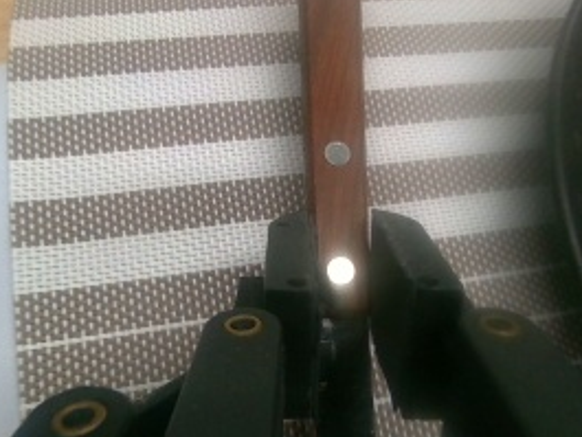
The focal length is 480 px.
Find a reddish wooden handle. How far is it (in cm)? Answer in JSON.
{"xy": [332, 31], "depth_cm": 10.9}
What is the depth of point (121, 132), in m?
0.124
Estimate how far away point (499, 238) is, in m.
0.129
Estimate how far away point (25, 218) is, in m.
0.115
